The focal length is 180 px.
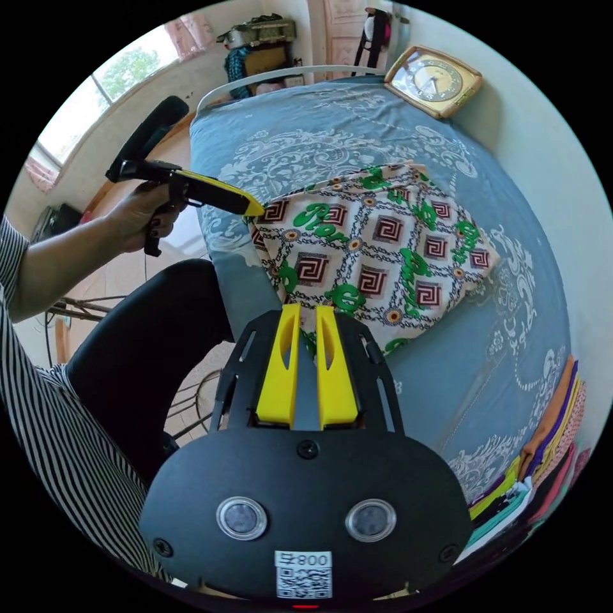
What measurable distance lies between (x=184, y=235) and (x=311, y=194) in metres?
1.303

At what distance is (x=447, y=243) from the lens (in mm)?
275

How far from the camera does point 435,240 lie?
0.923 ft

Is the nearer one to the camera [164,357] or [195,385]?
[164,357]

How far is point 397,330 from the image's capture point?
0.827 ft

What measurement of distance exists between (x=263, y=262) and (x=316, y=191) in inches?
6.50

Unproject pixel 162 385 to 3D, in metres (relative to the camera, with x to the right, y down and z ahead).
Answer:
(-0.271, 0.136, 0.247)

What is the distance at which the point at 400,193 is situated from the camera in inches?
11.36

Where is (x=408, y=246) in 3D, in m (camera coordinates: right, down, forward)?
(0.174, -0.114, 0.273)

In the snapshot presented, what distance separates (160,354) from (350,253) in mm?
364

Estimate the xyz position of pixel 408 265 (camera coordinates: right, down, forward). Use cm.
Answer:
(16.7, -7.7, 27.0)

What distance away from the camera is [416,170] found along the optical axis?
0.976 feet

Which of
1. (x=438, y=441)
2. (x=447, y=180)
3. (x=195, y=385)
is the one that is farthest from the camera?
(x=195, y=385)

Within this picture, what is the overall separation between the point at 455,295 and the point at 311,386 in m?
0.289

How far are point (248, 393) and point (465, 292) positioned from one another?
0.371m

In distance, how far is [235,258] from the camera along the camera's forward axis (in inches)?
11.69

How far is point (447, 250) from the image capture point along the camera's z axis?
273 mm

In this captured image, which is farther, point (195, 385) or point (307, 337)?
point (195, 385)

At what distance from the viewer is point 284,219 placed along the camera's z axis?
0.288 metres

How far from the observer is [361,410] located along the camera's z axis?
6.1 centimetres

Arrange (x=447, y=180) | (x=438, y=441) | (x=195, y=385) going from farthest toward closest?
1. (x=195, y=385)
2. (x=447, y=180)
3. (x=438, y=441)

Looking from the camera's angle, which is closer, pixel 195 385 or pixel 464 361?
pixel 464 361

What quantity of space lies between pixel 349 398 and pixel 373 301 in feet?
0.729
